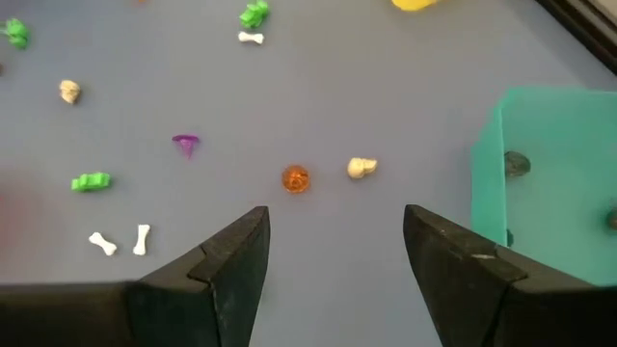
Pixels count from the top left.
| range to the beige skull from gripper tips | 0.149m |
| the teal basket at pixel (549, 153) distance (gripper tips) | 0.233m |
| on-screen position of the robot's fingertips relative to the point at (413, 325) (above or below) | above |
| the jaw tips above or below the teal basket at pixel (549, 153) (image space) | below |
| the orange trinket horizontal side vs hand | left |
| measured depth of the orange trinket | 0.259m |
